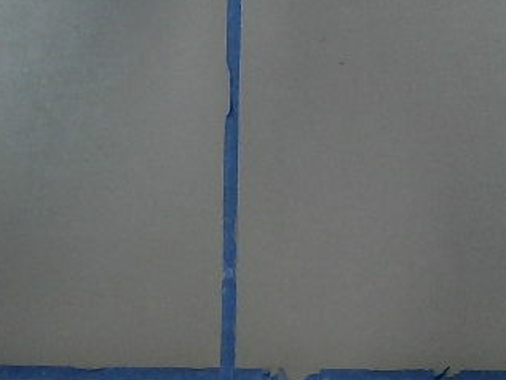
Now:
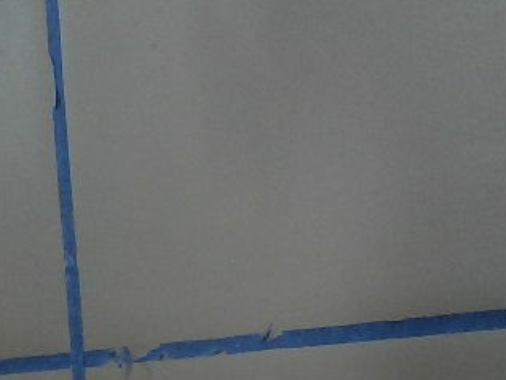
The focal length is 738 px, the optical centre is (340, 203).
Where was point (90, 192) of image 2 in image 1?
[257, 204]
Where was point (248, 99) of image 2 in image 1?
[439, 126]
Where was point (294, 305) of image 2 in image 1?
[475, 344]
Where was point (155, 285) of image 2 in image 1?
[321, 307]
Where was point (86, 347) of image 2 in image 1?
[238, 364]
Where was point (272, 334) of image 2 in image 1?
[448, 372]
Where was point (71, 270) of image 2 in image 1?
[228, 283]
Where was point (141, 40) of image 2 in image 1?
[327, 57]
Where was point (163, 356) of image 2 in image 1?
out of view
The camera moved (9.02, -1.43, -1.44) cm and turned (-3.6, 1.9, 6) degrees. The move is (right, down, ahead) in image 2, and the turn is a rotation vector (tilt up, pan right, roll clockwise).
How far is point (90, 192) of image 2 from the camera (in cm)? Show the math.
Match in image 1: (257, 204)
Lens distortion: small
With the camera's turn undone = (257, 204) rotated by (3.6, -1.9, -6) degrees = (230, 168)
Shift in x = 230 - 90 = 140 px
Pixels from centre = 230 - 340 = -110 px
Depth = (focal length × move right - pixels from centre × move ahead) / shift = (738 × 9.02 - (-110) × (-1.44)) / 140 = (6656.76 - 158.4) / 140 = 6498.36 / 140 = 46.4 cm
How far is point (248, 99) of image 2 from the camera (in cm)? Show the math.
Match in image 1: (439, 126)
Lens distortion: small
With the camera's turn undone = (439, 126) rotated by (3.6, -1.9, -6) degrees = (404, 70)
Shift in x = 404 - 248 = 156 px
Pixels from centre = 404 - 340 = 64 px
Depth = (focal length × move right - pixels from centre × move ahead) / shift = (738 × 9.02 - 64 × (-1.44)) / 156 = (6656.76 - (-92.16)) / 156 = 6748.92 / 156 = 43.3 cm
